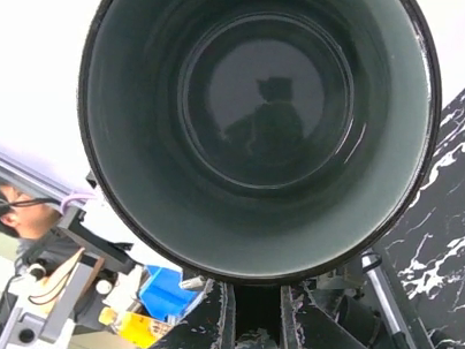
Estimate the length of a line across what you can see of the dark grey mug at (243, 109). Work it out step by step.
Real span ≈ 8.7 cm
Edges: (78, 109), (439, 109)
Apparent span = 439 - 78 = 361 px
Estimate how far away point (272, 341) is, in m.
0.14
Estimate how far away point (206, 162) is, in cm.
15.6
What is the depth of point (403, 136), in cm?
12.4
